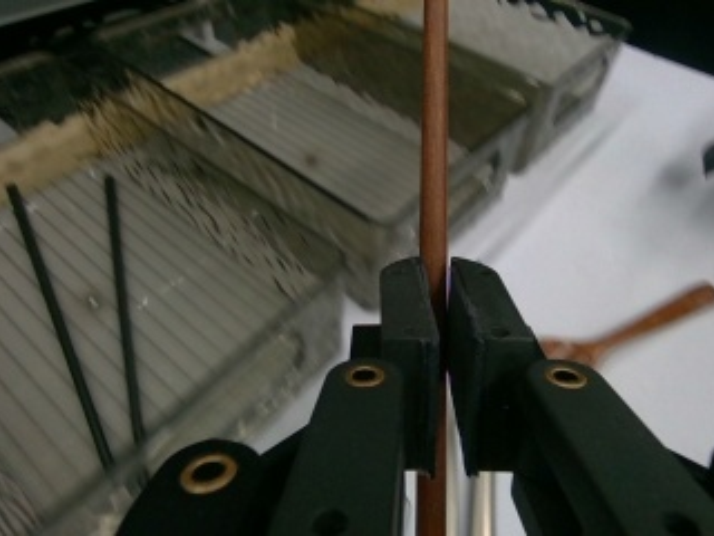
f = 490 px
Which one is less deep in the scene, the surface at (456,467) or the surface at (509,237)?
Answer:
The surface at (456,467).
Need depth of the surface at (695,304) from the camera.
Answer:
291 mm.
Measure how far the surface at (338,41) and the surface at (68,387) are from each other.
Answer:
306 mm.
